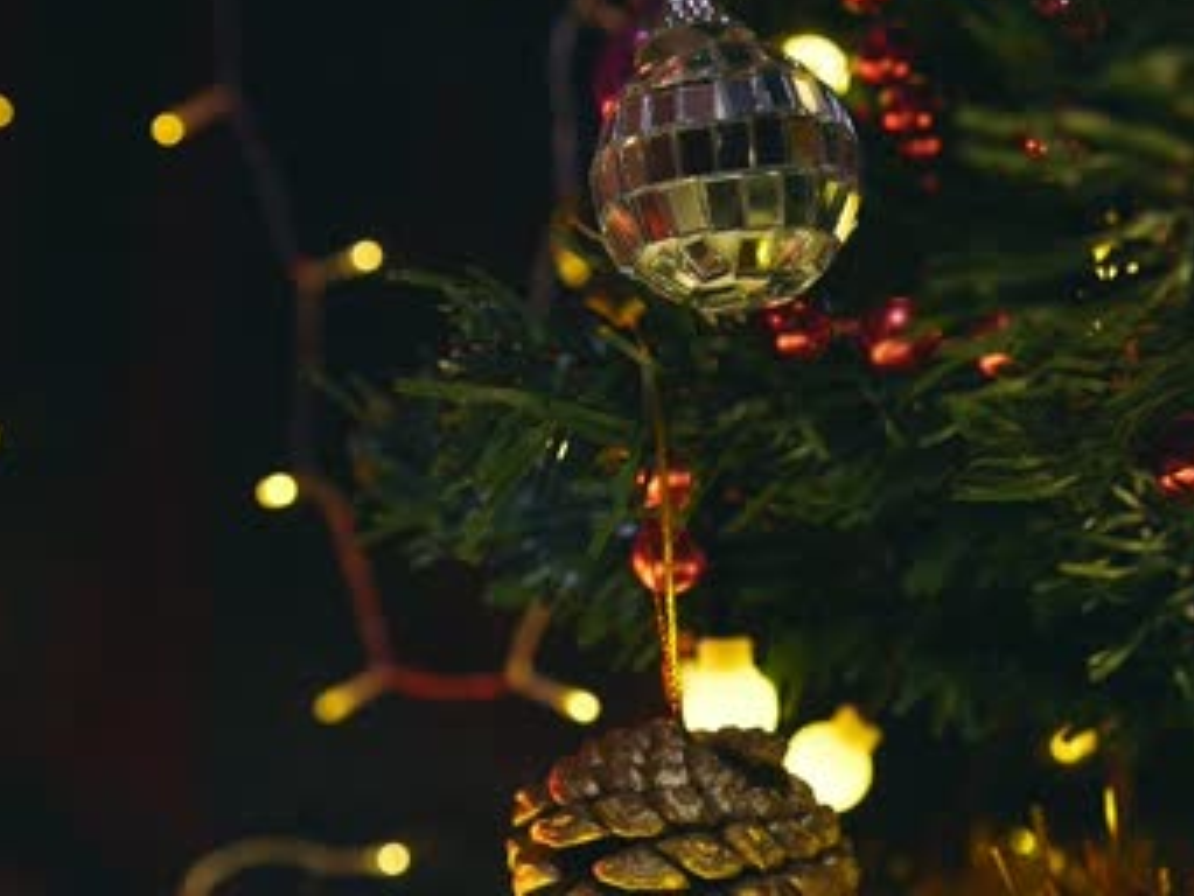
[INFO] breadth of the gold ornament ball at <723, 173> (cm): 4.0
